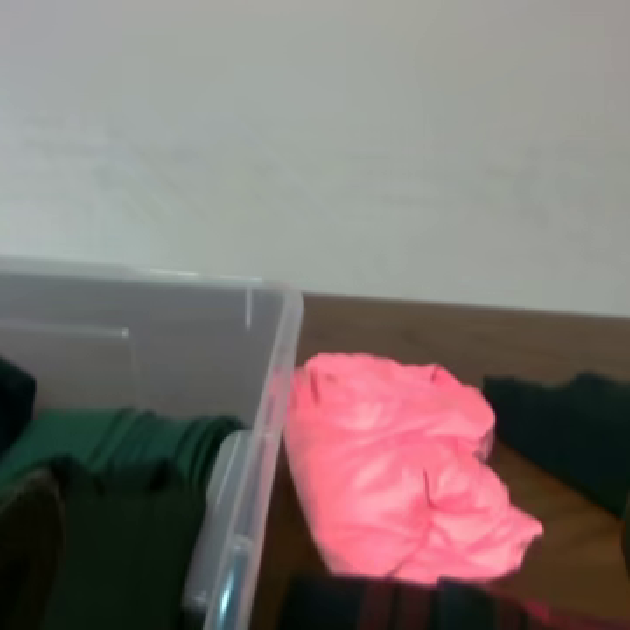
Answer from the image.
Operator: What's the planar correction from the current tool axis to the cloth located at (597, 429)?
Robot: It's 0.177 meters to the right and 0.167 meters down.
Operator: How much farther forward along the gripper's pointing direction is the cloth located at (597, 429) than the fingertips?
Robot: Looks like 0.255 meters.
